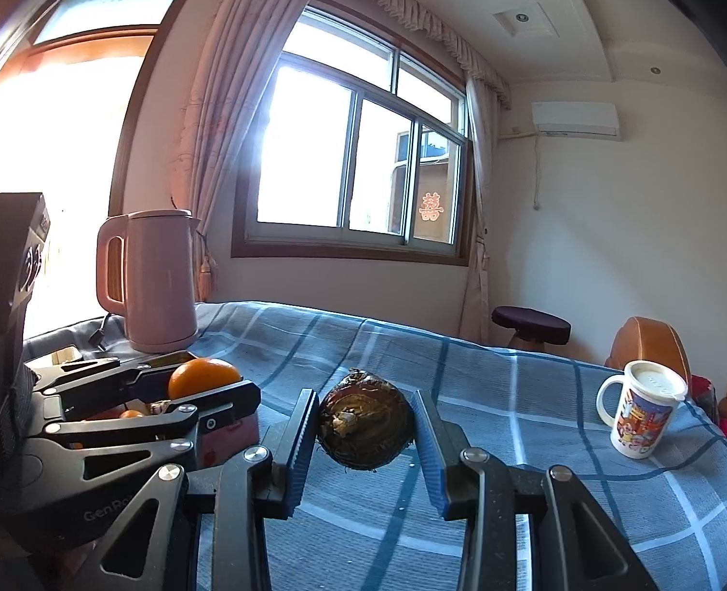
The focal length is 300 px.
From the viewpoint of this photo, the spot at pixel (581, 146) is 169.4 cm away.
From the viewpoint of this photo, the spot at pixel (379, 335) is 42.9 cm away.
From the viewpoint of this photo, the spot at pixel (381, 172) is 172.2 cm away.
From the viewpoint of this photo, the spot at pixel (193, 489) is 5.7 cm away.
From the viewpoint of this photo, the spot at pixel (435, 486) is 6.9 cm away.
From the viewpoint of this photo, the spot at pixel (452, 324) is 233.7 cm away.
